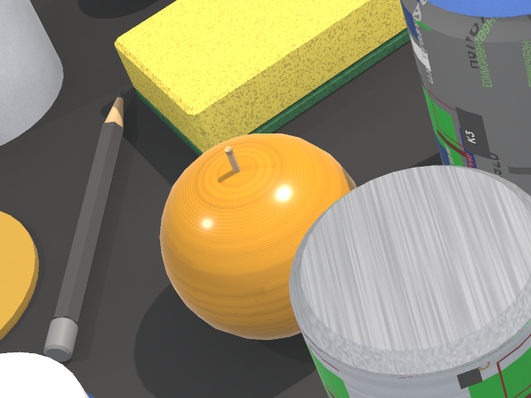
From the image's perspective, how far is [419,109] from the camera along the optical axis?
536mm

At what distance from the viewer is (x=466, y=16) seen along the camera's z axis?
39.9 centimetres

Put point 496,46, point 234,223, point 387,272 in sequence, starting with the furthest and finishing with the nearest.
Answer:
point 234,223
point 496,46
point 387,272

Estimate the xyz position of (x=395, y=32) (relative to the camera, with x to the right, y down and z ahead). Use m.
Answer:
(0.054, -0.070, 0.559)

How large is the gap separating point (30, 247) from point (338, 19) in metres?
0.15

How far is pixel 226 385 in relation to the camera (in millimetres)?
468

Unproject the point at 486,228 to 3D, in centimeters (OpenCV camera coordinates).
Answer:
(5.3, 0.7, 32.2)

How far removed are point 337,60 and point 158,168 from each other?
0.09 metres

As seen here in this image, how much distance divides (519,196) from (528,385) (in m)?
0.05

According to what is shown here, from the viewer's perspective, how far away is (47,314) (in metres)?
0.52

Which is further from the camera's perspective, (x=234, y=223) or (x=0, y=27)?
(x=0, y=27)

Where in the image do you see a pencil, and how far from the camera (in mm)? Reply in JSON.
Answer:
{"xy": [85, 238], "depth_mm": 524}

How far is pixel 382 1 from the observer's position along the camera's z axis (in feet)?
1.79

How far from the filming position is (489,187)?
1.086 ft

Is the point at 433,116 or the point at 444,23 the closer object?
the point at 444,23

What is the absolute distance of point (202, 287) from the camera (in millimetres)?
441

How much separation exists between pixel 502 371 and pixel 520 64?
0.404 feet

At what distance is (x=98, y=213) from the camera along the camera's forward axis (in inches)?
21.10
